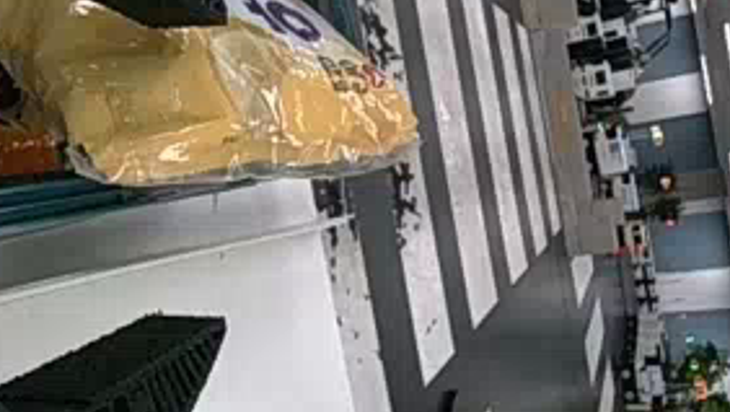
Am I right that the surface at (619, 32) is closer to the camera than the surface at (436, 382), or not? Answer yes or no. no
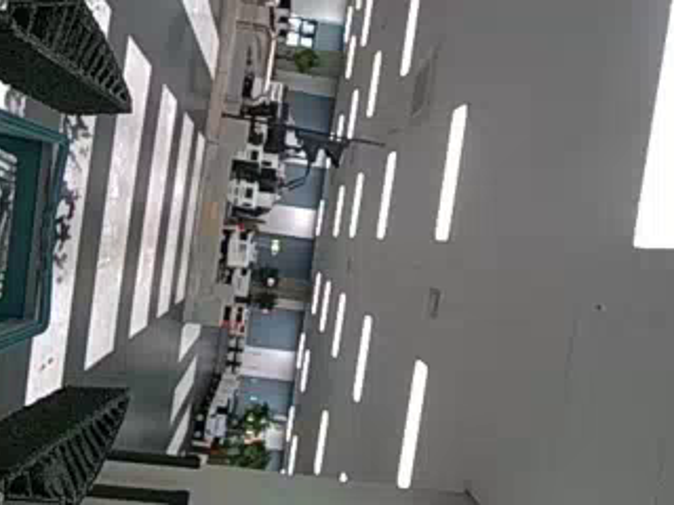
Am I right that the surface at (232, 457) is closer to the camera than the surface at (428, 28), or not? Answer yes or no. no
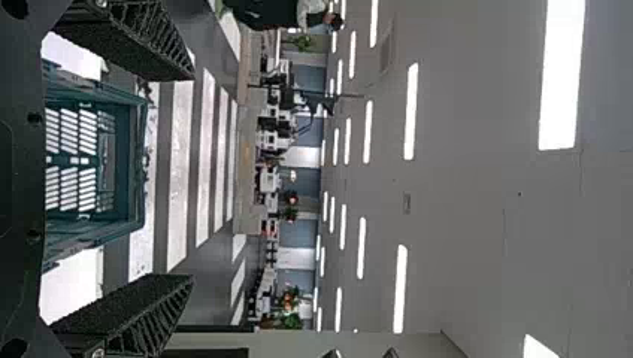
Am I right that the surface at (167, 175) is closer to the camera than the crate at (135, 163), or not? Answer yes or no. no
